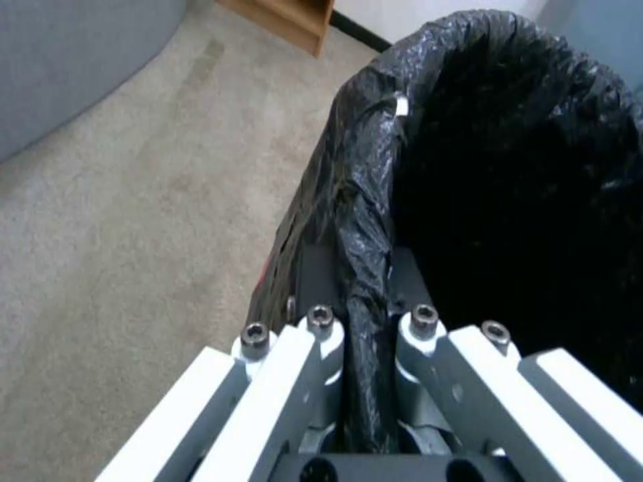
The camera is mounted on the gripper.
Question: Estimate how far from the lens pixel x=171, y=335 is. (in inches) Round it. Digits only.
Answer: 18

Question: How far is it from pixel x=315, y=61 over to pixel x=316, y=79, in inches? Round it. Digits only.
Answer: 4

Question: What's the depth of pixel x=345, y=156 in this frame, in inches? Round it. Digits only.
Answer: 4

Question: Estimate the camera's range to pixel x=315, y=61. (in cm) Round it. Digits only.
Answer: 112

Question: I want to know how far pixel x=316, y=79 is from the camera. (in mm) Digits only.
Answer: 1052

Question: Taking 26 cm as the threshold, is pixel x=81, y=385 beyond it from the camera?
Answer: Yes

